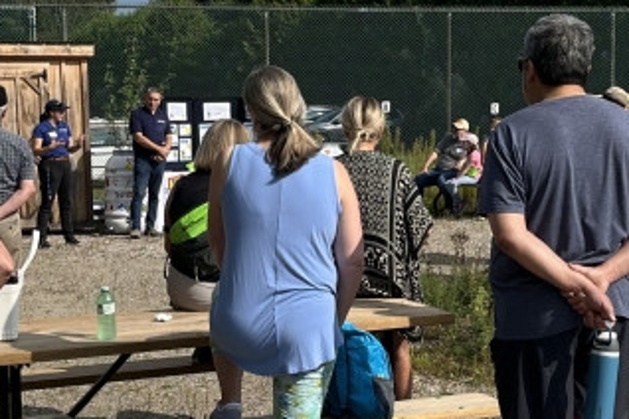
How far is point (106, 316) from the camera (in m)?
5.125
